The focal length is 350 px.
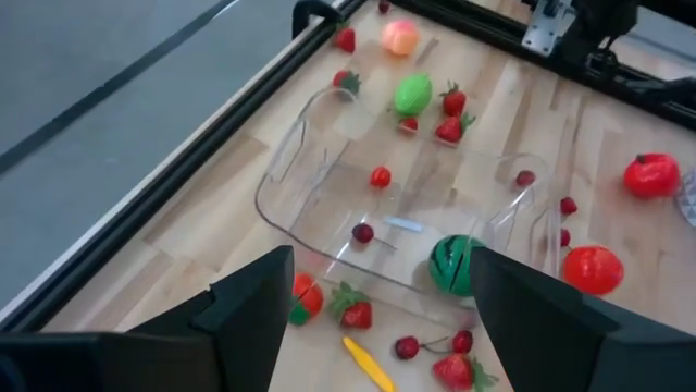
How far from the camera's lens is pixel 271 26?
190.0cm

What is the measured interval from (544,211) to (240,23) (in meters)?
1.93

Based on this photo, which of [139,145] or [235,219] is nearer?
[235,219]

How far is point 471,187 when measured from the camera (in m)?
0.45

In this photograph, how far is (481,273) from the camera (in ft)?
0.32

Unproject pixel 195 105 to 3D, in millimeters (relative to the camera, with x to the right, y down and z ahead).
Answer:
(-693, -422, 1559)

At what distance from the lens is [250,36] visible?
1839mm

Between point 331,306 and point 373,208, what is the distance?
4.99 inches

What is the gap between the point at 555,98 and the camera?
1.842 ft

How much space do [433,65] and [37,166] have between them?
1534 mm

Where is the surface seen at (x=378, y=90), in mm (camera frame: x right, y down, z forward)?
(41, -161, 519)

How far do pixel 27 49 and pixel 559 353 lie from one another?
90.81 inches

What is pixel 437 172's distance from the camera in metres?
0.46

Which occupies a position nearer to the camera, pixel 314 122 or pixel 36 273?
pixel 314 122

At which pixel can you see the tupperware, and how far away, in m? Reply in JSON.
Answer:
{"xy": [401, 228], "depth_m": 0.407}

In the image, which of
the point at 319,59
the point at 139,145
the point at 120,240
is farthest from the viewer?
the point at 139,145

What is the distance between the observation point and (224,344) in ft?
0.20

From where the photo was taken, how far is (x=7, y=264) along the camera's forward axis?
3.715ft
